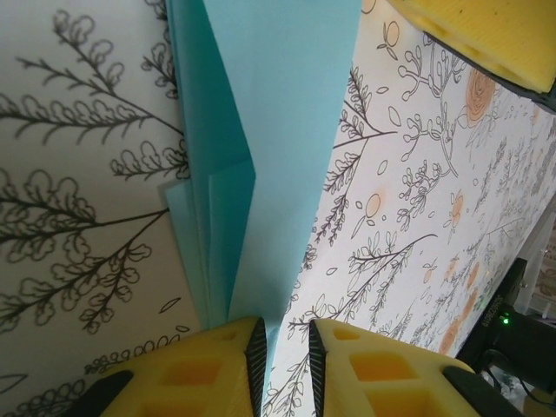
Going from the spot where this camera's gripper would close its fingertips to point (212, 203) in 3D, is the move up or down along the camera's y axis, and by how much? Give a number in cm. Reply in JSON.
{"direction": "up", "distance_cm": 3.5}

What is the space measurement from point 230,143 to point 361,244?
0.071 meters

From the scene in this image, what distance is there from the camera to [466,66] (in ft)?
0.471

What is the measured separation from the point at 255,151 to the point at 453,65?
0.105 metres

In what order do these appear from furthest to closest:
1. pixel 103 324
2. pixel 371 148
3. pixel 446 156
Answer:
pixel 446 156 > pixel 371 148 > pixel 103 324

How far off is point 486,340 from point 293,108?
37.4cm

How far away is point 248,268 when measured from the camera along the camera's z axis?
0.084m

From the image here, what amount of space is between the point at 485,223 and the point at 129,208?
0.839ft

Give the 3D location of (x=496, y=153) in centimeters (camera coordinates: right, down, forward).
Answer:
(13.7, -3.5, 21.3)

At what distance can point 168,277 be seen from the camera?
0.070 meters

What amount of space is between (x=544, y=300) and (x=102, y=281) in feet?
2.651

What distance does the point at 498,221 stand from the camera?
0.894ft

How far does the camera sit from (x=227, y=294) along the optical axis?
0.270 feet

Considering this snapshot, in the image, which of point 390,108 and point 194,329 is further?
point 390,108

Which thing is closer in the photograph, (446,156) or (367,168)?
(367,168)

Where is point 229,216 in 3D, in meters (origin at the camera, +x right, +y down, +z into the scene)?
(-0.011, 0.002, 0.076)

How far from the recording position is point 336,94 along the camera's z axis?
87 millimetres

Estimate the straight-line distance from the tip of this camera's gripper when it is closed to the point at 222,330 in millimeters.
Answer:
21

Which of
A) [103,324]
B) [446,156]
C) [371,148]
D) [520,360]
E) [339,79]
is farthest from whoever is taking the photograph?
[520,360]

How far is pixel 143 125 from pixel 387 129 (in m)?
0.082

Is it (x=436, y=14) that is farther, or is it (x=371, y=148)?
(x=371, y=148)

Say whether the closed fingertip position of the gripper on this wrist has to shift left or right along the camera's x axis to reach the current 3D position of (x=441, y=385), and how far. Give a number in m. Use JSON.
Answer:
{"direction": "right", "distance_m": 0.026}

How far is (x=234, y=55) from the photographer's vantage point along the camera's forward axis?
0.065 m

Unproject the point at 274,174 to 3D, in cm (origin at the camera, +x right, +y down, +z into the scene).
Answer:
(-0.2, -0.8, 8.1)

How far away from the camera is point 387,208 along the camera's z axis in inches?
5.08

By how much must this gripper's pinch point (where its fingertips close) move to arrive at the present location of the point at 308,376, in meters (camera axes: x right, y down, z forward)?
(0.009, 0.028, 0.031)

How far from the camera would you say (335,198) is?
4.07 inches
